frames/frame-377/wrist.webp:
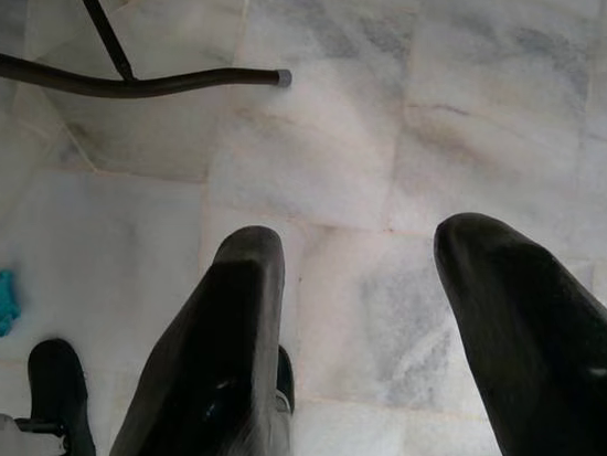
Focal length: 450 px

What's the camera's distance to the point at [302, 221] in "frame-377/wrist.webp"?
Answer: 0.671 m
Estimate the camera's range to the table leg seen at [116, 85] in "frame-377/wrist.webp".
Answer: 0.523 m
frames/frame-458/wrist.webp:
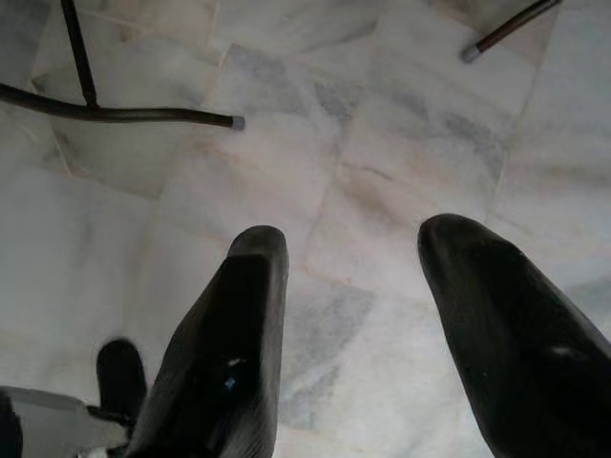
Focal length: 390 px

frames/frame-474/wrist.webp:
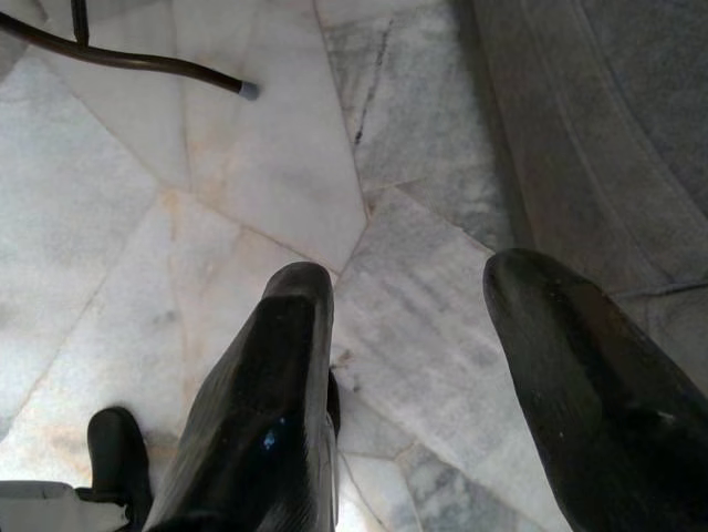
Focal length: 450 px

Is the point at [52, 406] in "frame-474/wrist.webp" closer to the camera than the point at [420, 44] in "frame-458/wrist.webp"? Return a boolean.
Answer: true
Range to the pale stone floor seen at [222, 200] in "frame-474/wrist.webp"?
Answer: 0.699 m
